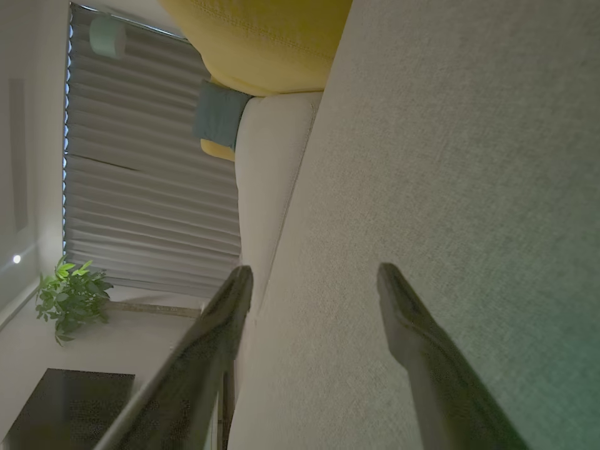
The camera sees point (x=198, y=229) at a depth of 3.96 m.
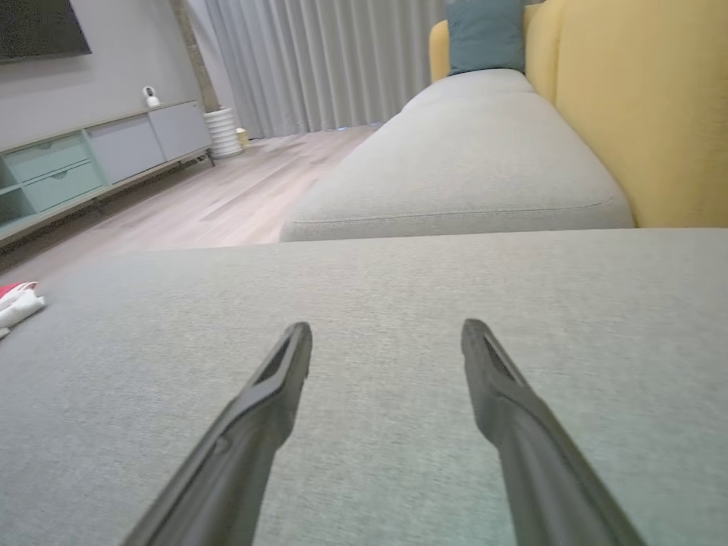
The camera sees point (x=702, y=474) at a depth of 0.13 m.
